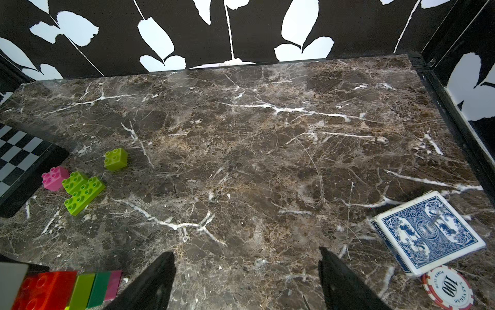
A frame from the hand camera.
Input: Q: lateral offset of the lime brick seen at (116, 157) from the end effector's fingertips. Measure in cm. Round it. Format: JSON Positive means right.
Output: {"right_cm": -25}
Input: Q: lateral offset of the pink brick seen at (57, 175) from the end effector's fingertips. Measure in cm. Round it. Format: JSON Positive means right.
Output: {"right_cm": -36}
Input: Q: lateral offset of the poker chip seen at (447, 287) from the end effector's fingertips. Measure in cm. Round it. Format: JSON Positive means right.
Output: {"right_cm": 23}
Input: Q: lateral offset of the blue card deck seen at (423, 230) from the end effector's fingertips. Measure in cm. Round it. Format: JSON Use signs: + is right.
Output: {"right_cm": 22}
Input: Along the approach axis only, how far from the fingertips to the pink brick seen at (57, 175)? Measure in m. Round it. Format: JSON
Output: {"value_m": 0.22}
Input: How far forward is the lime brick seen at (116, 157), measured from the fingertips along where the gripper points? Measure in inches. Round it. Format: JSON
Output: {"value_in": 9}
